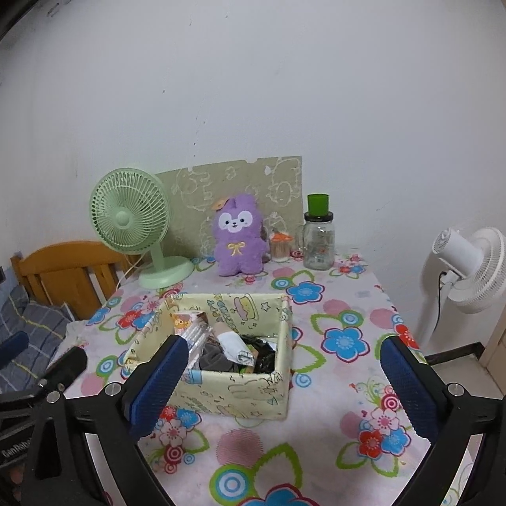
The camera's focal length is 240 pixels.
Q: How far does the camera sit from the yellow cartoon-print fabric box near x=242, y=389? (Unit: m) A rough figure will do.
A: About 0.23 metres.
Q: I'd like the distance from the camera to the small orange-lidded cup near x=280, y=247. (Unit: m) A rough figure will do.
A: About 0.65 metres.
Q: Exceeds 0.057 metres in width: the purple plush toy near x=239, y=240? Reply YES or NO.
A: YES.
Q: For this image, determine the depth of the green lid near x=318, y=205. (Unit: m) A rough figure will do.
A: About 0.55 metres.
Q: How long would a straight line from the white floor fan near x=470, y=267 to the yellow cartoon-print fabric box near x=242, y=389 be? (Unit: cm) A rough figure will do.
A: About 70 centimetres.
